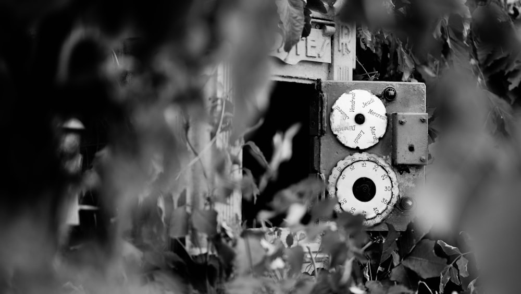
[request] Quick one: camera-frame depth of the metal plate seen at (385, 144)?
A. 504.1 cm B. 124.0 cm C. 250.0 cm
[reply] B
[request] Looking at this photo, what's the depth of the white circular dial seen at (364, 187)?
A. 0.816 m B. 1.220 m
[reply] B
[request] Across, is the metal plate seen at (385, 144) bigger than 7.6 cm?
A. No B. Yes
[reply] B
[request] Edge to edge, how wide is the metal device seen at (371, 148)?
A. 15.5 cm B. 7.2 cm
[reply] A
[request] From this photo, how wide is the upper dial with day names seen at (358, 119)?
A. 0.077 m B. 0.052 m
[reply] A
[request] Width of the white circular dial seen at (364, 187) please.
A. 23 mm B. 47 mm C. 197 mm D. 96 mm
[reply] D
